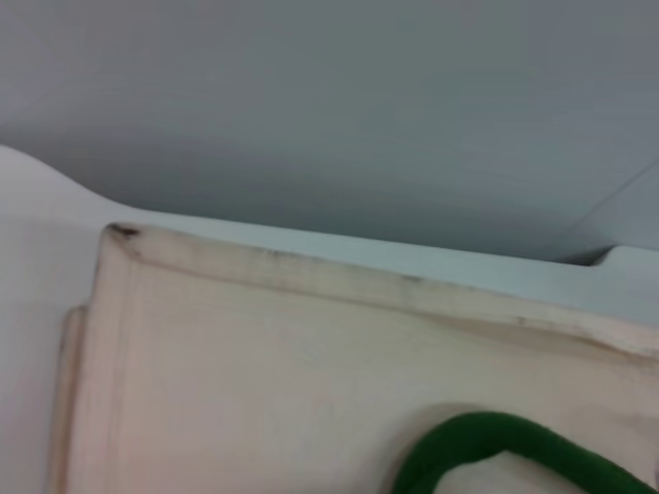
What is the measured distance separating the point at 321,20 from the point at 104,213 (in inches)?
4.84

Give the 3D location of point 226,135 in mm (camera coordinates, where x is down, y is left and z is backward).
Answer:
(-53, 45, -290)

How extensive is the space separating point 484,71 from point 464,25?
0.092 feet

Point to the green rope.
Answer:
(494, 448)

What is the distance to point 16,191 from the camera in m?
0.259

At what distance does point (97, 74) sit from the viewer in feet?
0.833

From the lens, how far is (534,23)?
0.243 m

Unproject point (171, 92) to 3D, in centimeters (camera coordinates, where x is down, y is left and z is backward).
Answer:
(-6.6, 6.3, -26.3)

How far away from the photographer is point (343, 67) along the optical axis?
0.844 ft

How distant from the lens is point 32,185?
263 millimetres

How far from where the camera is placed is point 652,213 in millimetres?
356

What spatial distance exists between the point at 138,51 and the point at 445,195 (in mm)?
178

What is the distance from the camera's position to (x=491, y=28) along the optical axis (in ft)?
0.803

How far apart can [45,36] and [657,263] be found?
0.349 meters

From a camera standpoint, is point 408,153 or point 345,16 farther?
point 408,153

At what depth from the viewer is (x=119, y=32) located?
235mm
